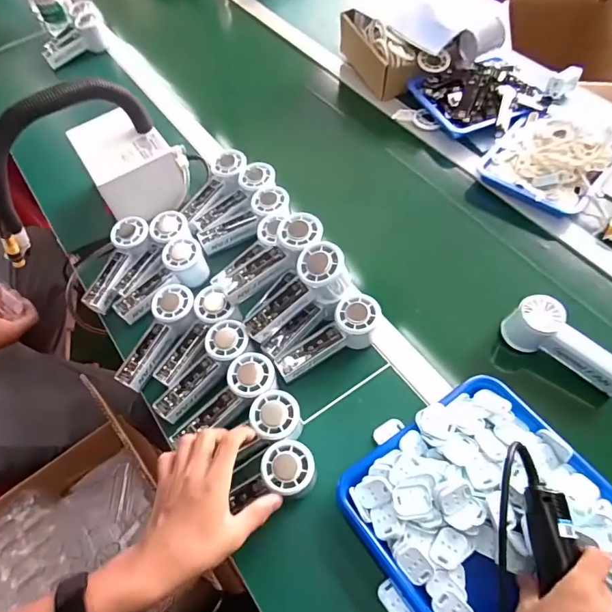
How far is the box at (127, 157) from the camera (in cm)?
72.1
